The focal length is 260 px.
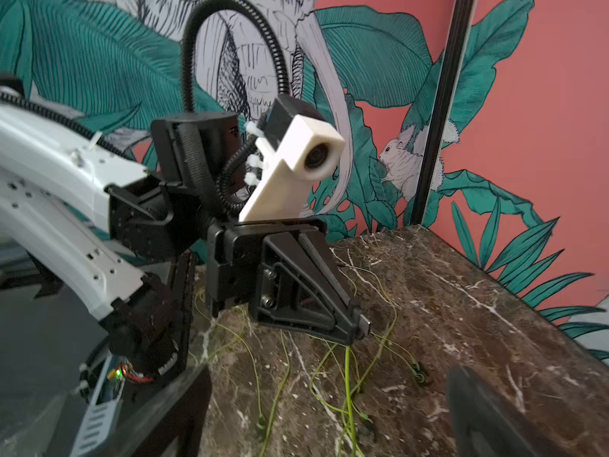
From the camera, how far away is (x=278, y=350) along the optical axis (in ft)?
1.524

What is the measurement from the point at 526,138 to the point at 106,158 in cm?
74.6

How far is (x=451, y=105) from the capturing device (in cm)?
69.9

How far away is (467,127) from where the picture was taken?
2.165ft

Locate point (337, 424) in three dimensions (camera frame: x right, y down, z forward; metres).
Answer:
(0.049, 0.265, 0.362)

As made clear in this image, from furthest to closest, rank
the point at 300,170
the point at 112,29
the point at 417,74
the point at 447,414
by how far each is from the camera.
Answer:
1. the point at 417,74
2. the point at 112,29
3. the point at 447,414
4. the point at 300,170

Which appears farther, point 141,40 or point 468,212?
point 468,212

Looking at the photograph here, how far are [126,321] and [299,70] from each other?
1.790 feet

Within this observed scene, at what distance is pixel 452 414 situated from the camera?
8.6cm

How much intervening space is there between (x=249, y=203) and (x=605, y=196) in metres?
0.628

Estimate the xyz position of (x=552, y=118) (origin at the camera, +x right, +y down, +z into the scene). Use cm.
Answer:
(50.1, -20.9, 48.2)

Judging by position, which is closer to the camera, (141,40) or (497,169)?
(141,40)

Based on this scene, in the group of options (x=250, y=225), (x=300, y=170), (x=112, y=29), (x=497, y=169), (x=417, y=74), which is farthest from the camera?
(x=417, y=74)

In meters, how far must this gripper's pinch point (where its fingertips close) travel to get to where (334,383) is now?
0.368

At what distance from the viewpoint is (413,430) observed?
1.148 feet

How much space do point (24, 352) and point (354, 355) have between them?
22.60 inches

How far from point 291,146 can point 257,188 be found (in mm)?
41

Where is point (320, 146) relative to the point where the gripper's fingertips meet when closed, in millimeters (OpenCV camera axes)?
(2, -100, 66)

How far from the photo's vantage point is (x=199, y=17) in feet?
0.647

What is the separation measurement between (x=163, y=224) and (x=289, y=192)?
0.432 ft

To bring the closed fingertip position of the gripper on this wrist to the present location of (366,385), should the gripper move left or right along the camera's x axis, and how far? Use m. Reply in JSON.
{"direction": "right", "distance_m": 0.093}

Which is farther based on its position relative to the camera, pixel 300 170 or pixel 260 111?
pixel 260 111

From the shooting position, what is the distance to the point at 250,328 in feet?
1.655

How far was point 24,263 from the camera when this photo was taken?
65.8cm

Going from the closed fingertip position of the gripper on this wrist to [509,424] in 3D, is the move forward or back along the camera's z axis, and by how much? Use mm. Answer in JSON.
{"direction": "back", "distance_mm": 34}

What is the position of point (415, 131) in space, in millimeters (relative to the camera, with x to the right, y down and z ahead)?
(333, -267, 743)

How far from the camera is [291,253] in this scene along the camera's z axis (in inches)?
6.58
